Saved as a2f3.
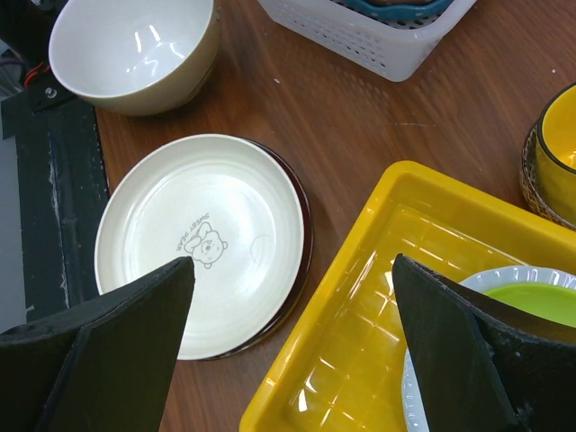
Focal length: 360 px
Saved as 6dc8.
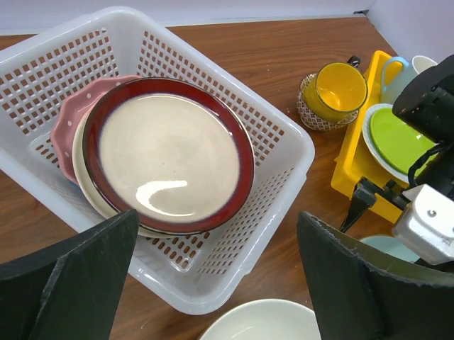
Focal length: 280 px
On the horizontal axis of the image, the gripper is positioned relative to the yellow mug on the left.
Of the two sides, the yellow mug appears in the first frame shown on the right.
